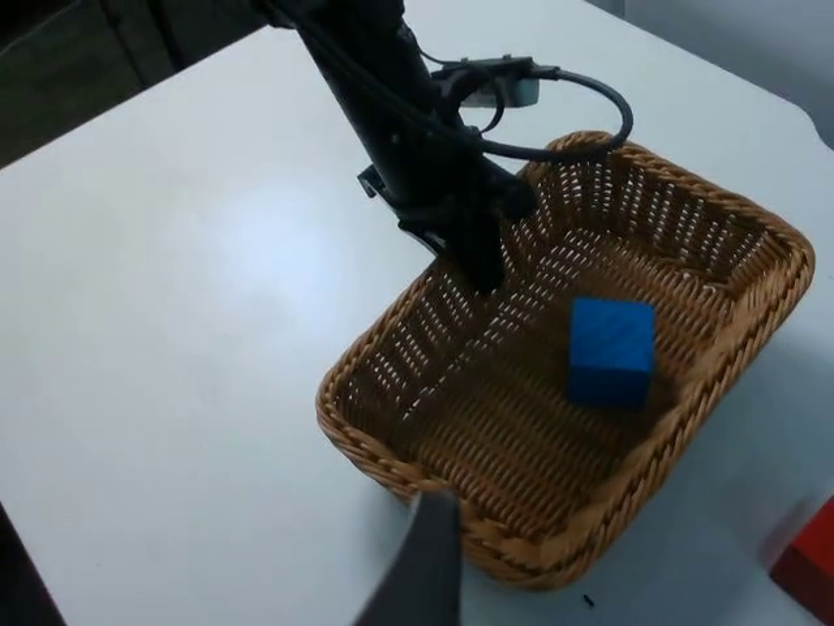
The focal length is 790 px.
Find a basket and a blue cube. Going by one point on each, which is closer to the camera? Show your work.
Basket: pixel (445, 397), depth ≈ 55.3 cm
Blue cube: pixel (613, 331), depth ≈ 50.0 cm
Comparison: 50.0 < 55.3
Closer: blue cube
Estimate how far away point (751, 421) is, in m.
0.53
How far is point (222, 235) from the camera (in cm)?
68.7
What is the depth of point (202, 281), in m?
0.66
